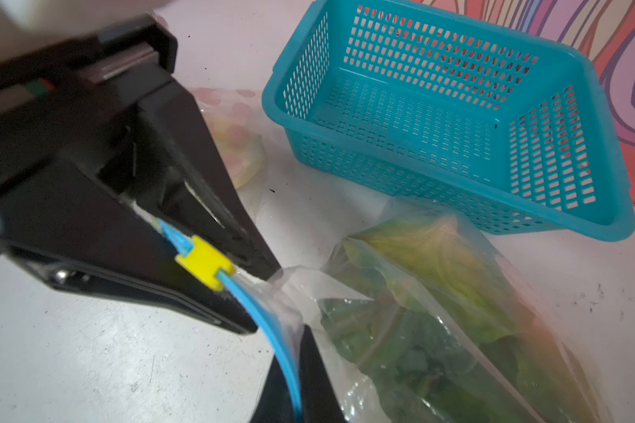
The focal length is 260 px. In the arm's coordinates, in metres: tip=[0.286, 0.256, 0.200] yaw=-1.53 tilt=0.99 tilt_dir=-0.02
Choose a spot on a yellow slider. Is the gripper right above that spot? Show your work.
Yellow slider: pixel (204, 268)
Where the gripper would land: (278, 348)
Gap right in the image ≈ -0.031 m
Gap up in the image ≈ 0.017 m
Image right, in the arm's axes = (cos(yaw), sin(yaw)) = (cos(-1.53), sin(-1.53)) = (0.041, -0.999)
Image up, in the arm's axes = (-sin(yaw), cos(yaw)) = (0.999, 0.041)
Move = gap right × image right + gap up × image up = -0.031 × (0.041, -0.999) + 0.017 × (0.999, 0.041) = (0.016, 0.032) m
Goal = tip + move = (0.286, 0.256) + (0.016, 0.032) = (0.302, 0.288) m
Length of the move = √(0.016² + 0.032²) = 0.036 m
Lined up (within 0.02 m)? 0.036 ≥ 0.02, so no
